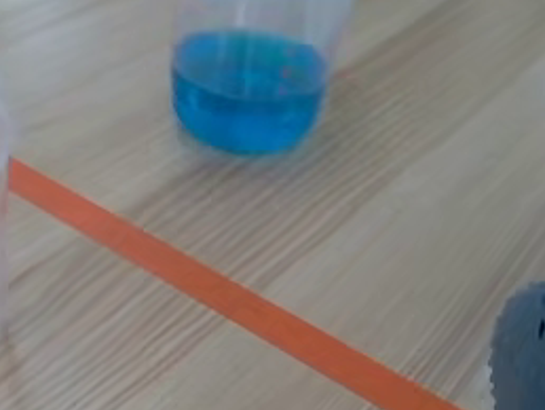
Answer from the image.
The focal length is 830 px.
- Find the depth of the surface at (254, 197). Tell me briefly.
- That's 40.1 centimetres.
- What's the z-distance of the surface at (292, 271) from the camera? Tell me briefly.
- 36.1 centimetres.
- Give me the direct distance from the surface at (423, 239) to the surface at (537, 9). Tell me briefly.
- roughly 30.4 centimetres
